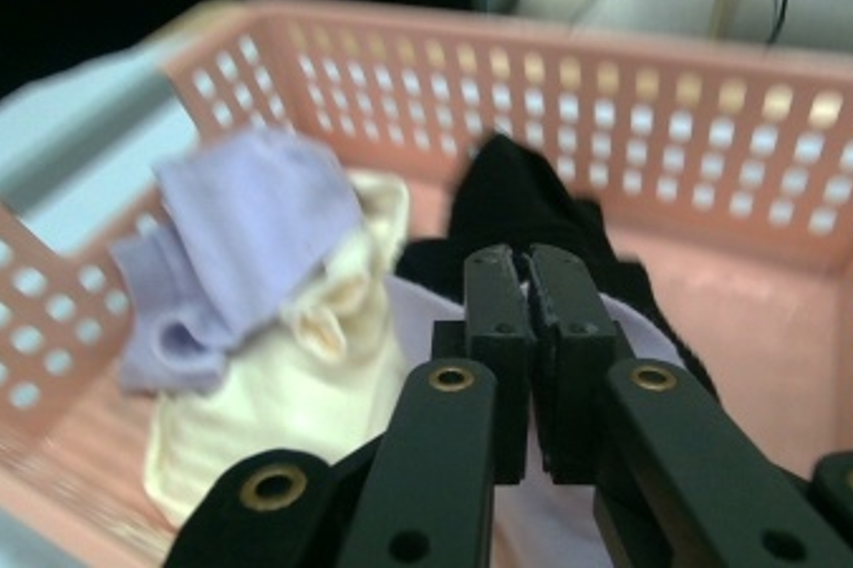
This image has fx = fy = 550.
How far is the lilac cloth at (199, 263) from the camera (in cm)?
22.5
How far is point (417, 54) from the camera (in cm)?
23.8
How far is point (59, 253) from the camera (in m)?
0.206
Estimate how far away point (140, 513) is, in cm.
18.9
